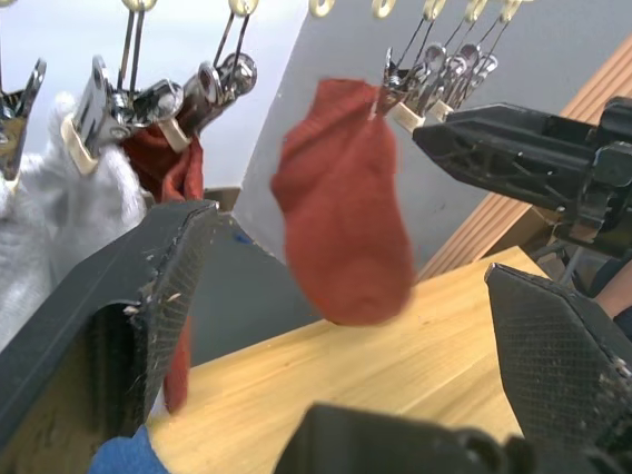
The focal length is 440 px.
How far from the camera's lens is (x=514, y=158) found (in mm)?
170

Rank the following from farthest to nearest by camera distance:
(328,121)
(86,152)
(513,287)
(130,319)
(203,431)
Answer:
(203,431)
(328,121)
(86,152)
(513,287)
(130,319)

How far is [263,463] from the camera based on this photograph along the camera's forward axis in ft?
0.989

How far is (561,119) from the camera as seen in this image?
175 millimetres

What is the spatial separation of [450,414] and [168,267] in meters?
0.352

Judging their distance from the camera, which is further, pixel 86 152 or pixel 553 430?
pixel 86 152

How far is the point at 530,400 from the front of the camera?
85mm

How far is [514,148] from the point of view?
0.169 metres

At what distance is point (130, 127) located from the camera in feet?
0.471

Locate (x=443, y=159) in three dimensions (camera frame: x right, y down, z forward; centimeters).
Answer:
(5.6, -3.4, 19.4)

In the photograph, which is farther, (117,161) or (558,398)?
(117,161)

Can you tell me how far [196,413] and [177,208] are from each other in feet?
0.861

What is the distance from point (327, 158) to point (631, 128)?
5.28 inches

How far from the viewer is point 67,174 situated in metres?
0.155

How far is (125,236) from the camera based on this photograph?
0.254 ft

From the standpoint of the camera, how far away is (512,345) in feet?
0.305

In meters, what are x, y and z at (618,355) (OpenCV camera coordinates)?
(0.048, 0.019, 0.068)

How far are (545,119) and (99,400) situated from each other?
18.3cm

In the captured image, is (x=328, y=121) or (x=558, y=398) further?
(x=328, y=121)

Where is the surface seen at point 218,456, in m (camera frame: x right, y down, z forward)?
(-0.065, 0.147, 0.296)

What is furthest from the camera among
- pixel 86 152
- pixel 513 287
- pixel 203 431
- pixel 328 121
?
pixel 203 431

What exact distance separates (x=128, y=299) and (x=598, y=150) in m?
0.168

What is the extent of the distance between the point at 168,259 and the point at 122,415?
0.086 feet
